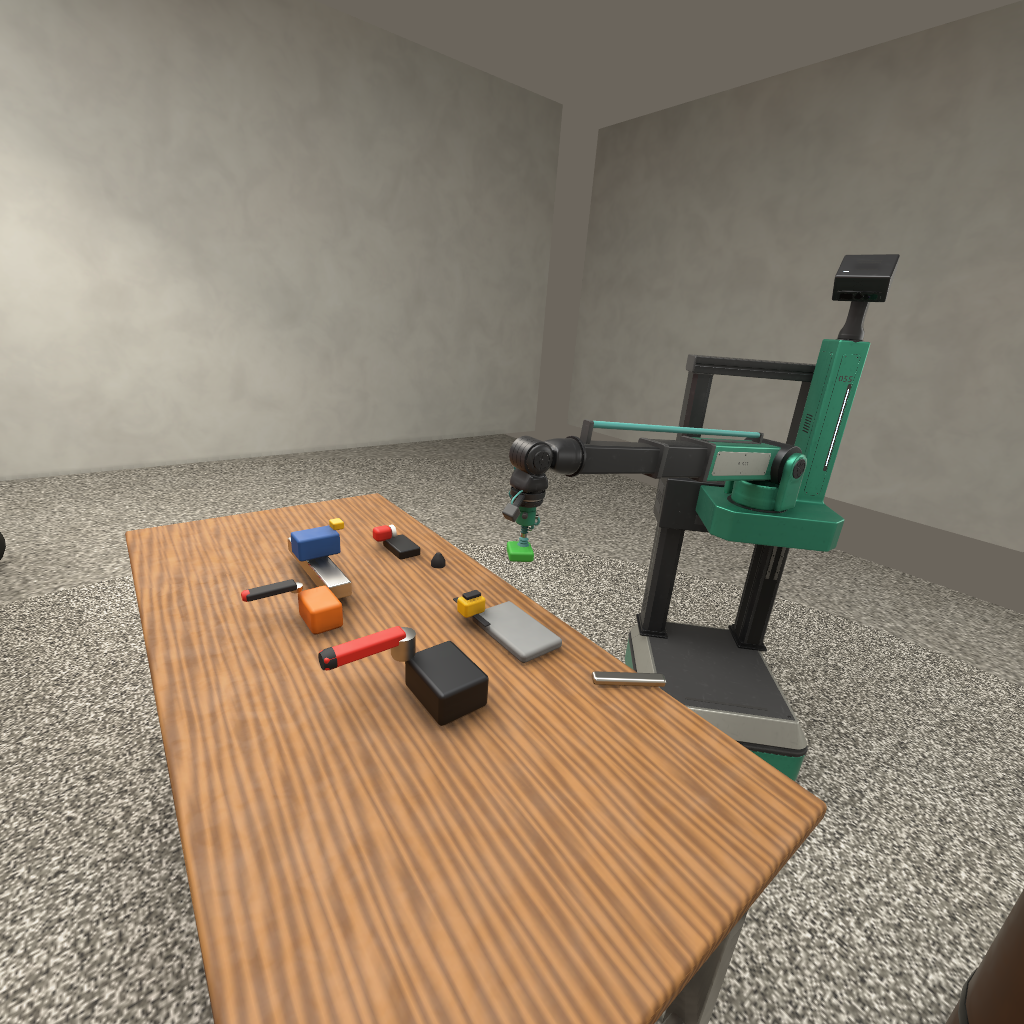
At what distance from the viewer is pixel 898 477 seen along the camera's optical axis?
163.67 inches

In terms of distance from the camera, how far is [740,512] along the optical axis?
4.618 feet

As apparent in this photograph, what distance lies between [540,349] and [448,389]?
4.388 ft

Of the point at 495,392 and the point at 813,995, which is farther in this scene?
the point at 495,392

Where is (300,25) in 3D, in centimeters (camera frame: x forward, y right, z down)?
(377.9, -156.2, -359.4)

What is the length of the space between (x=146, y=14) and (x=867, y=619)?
563.7 cm

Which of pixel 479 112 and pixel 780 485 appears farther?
pixel 479 112

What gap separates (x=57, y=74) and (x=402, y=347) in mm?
2775

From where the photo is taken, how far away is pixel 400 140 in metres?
4.443

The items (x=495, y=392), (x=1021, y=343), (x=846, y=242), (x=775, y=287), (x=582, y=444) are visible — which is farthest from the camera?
(x=495, y=392)

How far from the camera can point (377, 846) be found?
0.595m

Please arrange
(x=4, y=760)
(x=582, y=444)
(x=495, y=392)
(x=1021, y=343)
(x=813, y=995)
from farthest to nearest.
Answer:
1. (x=495, y=392)
2. (x=1021, y=343)
3. (x=4, y=760)
4. (x=813, y=995)
5. (x=582, y=444)

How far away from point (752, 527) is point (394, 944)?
1.260 m

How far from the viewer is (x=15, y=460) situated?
3.584 meters

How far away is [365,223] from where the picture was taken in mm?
4483

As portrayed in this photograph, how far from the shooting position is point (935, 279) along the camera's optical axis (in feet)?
12.388

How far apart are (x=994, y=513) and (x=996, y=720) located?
8.419 ft

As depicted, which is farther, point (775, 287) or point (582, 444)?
point (775, 287)

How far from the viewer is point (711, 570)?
118.66 inches

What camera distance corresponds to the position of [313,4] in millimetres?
3786

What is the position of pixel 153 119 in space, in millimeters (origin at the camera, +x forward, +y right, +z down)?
(3462, -2426, -2656)

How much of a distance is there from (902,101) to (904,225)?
33.95 inches

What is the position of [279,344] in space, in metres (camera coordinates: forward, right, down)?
(4.372, -1.987, -1.431)
